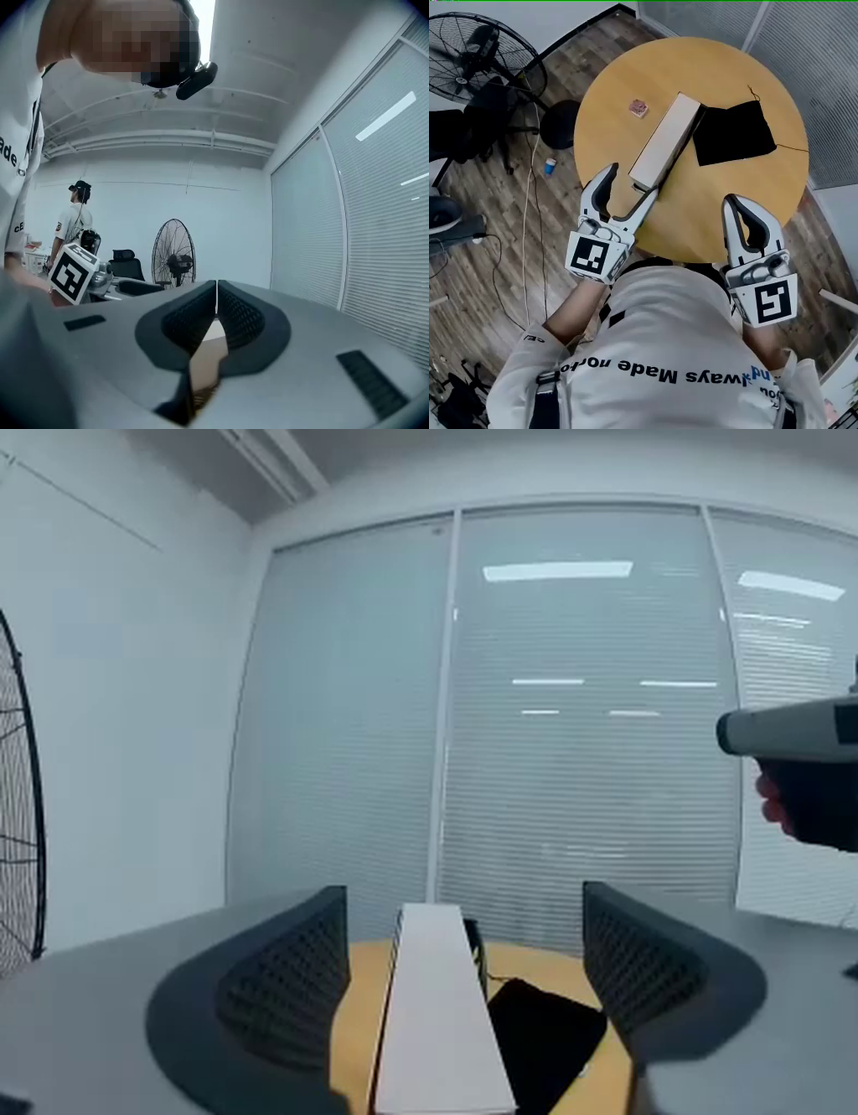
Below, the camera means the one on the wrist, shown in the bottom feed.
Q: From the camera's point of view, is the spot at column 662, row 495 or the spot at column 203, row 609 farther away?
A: the spot at column 203, row 609
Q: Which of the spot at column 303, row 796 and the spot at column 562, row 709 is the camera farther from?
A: the spot at column 303, row 796
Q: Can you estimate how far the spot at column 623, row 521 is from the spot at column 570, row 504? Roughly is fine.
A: about 25 centimeters
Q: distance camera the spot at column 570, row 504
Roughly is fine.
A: about 110 centimeters
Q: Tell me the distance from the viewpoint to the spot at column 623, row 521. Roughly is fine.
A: about 103 centimeters
